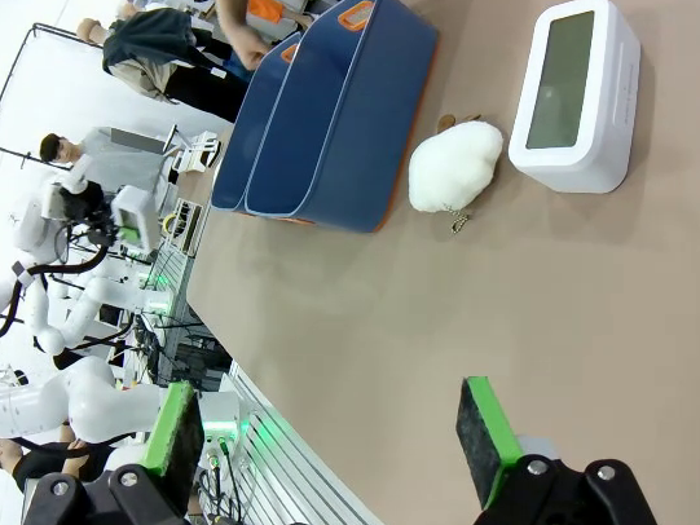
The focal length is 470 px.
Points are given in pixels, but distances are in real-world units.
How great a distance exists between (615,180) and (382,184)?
252mm

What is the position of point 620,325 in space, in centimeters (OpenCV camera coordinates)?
(16.3, 3.8, 24.9)

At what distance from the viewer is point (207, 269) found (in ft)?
3.574

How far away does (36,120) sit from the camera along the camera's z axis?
2.886 metres

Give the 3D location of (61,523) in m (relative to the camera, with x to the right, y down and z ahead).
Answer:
(-0.061, 0.054, 0.074)

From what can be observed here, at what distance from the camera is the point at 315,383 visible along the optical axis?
1.737 feet

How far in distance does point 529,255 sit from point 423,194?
4.22 inches

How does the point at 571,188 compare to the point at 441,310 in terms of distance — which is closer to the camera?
the point at 571,188

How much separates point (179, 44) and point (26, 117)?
5.962ft

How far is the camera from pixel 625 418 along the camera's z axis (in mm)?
229

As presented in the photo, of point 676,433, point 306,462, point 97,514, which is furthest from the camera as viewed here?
point 306,462

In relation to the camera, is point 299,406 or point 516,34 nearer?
point 516,34

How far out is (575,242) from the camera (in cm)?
29.2

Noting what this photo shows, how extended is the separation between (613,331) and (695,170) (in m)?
0.112

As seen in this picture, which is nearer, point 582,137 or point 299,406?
point 582,137

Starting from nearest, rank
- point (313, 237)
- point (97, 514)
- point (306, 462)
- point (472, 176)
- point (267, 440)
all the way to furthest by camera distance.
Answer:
1. point (97, 514)
2. point (472, 176)
3. point (313, 237)
4. point (306, 462)
5. point (267, 440)

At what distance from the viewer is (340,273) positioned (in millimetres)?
543

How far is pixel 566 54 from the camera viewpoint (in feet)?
0.895

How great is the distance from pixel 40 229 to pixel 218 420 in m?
0.588

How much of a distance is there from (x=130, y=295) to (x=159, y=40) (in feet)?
4.469

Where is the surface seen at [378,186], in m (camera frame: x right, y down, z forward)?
(0.029, -0.077, 0.472)

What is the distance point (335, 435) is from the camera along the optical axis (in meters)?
0.465

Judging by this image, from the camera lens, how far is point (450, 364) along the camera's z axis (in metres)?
0.362
